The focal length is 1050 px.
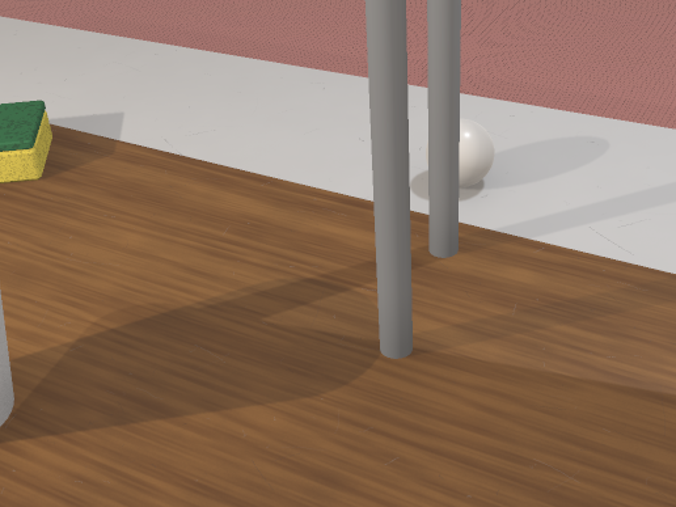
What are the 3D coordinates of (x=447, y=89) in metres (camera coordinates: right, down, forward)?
(0.052, -0.078, 0.503)

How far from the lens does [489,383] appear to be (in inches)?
18.64

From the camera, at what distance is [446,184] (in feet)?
1.746

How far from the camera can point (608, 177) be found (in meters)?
0.618

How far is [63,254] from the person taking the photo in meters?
0.581

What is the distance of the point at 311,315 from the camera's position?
0.523 meters

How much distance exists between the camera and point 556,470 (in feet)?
1.401

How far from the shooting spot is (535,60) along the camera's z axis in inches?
86.91

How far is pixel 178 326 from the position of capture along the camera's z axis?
0.521m

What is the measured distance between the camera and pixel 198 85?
29.79 inches
